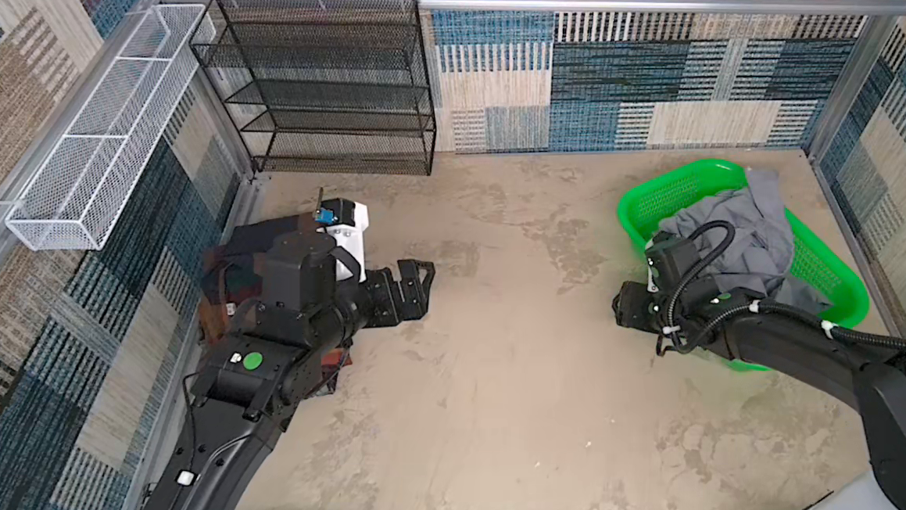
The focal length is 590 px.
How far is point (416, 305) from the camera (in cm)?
65.3
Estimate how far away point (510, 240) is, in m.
1.112
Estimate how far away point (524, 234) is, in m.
1.109
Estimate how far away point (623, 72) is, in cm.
113.3
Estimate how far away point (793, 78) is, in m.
1.148
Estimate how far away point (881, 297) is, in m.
1.066
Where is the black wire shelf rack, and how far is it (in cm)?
(362, 102), 116.8 cm
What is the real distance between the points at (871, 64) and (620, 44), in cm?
45.8
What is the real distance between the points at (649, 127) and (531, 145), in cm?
24.9
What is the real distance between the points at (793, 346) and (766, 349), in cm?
4.1
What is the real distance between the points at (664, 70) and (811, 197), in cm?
38.8
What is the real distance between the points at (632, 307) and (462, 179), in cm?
49.5
